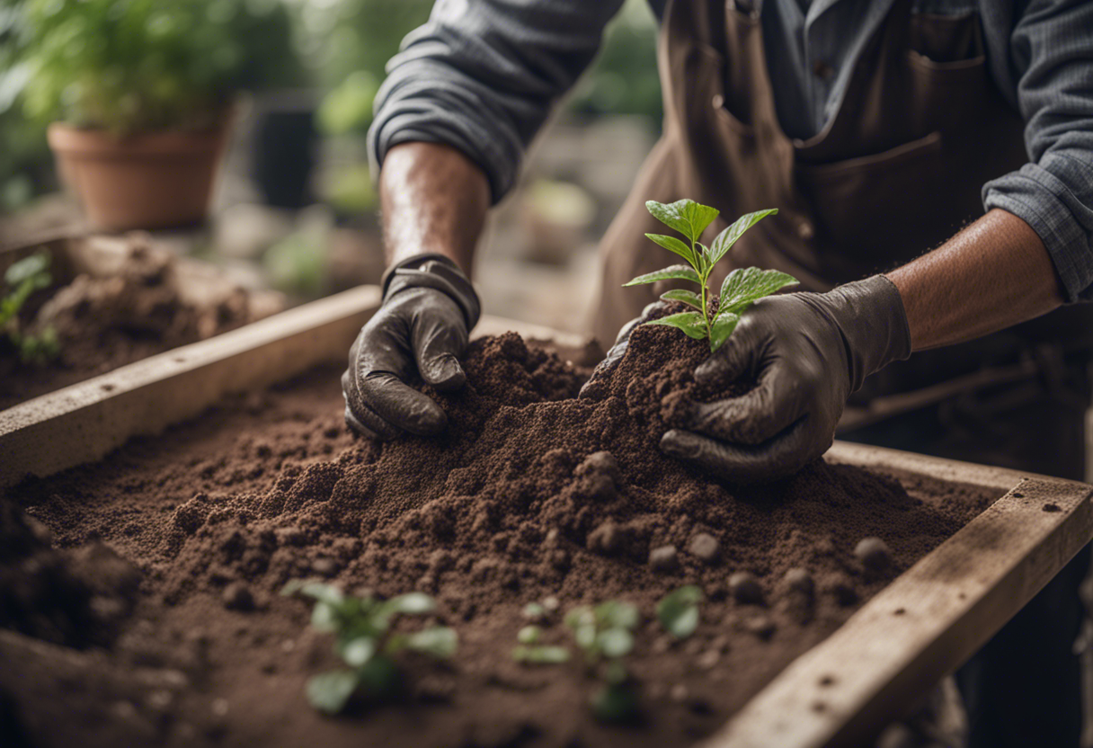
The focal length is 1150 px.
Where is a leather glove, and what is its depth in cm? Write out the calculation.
Pixel: (791, 378)
Opposite edges: (695, 464), (894, 287)
Span in pixels = sqrt((894 - 695)**2 + (464 - 287)**2) = 266 px
Physical span ~ 17.7 cm
Depth = focal length * physical span / span in pixels = 1150 * 17.7 / 266 = 76.5 cm
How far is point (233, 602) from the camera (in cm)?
69.1
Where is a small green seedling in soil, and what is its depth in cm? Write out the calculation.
Pixel: (366, 642)
Opposite edges: (307, 681), (451, 629)
Span in pixels = sqrt((451 - 307)**2 + (681 - 629)**2) = 153 px
Physical span ~ 8.3 cm
Depth = focal length * physical span / span in pixels = 1150 * 8.3 / 153 = 62.4 cm
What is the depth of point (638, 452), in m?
0.78
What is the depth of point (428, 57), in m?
1.12
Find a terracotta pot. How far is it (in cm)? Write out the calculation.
Pixel: (140, 175)
Opposite edges: (59, 168), (212, 180)
Span in pixels = sqrt((212 - 59)**2 + (180 - 168)**2) = 153 px
Physical span ~ 21.0 cm
Depth = focal length * physical span / span in pixels = 1150 * 21.0 / 153 = 157.8 cm
